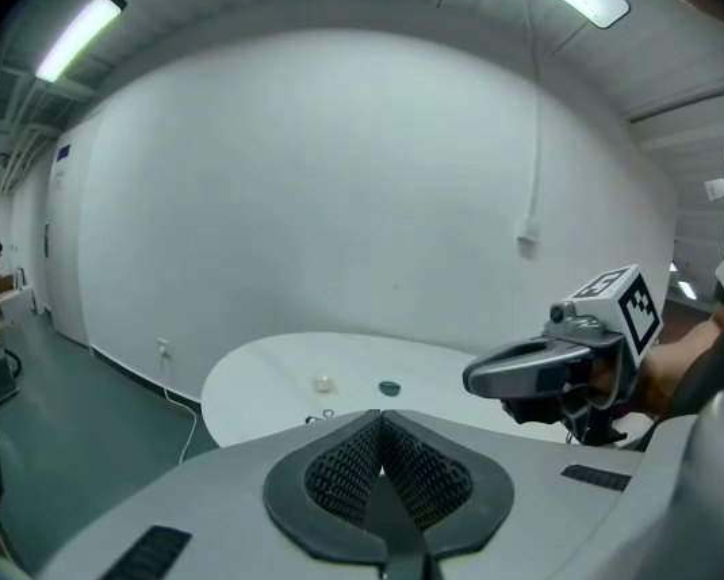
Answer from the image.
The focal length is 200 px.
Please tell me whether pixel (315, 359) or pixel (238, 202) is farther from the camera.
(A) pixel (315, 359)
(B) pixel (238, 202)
(B) pixel (238, 202)
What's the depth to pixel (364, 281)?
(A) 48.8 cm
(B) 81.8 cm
(B) 81.8 cm
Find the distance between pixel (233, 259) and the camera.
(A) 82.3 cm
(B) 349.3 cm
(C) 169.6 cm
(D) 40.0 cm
(A) 82.3 cm
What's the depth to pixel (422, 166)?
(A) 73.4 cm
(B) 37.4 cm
(A) 73.4 cm
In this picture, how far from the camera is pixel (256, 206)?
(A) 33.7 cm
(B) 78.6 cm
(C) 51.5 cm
(B) 78.6 cm
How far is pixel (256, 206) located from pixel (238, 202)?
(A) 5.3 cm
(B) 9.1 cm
(B) 9.1 cm
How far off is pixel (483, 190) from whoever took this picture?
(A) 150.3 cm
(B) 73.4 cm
(B) 73.4 cm
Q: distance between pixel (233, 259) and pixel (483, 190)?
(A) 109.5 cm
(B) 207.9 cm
(A) 109.5 cm
